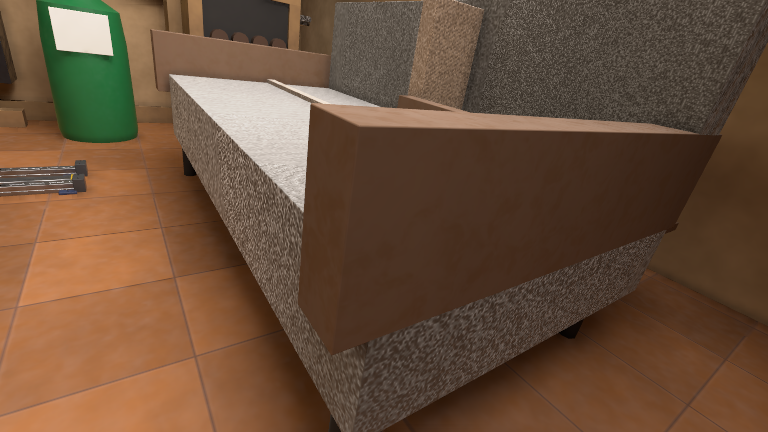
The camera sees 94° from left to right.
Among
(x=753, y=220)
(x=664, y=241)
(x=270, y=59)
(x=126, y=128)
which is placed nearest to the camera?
(x=753, y=220)

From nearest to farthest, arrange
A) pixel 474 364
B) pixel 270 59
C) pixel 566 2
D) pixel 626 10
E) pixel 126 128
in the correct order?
1. pixel 474 364
2. pixel 626 10
3. pixel 566 2
4. pixel 270 59
5. pixel 126 128

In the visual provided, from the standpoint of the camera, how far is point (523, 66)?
3.681 ft

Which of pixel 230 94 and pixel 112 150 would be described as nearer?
pixel 230 94

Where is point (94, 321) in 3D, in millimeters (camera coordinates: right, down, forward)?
(-750, 273, 936)

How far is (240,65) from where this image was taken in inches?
72.88

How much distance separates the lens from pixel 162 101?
9.028ft

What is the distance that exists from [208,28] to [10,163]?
130.8cm

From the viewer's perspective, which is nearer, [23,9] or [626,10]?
[626,10]

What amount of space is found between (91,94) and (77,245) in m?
1.304

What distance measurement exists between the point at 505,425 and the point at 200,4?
2686 millimetres

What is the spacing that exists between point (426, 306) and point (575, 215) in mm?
327

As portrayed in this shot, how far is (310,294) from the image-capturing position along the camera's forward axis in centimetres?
43.7

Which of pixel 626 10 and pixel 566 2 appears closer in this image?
pixel 626 10

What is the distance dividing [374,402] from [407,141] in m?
0.368

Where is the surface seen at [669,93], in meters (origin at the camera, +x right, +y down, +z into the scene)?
(0.659, -0.283, 0.834)

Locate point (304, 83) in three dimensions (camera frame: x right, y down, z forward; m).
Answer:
(-0.456, -0.760, 2.074)

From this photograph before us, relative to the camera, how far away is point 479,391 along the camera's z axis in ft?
3.007

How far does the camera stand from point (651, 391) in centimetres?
100.5

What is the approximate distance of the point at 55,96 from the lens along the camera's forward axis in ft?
6.718

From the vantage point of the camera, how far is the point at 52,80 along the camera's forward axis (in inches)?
79.21

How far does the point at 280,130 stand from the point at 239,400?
2.235 ft

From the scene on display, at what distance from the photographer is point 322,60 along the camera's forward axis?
2077mm
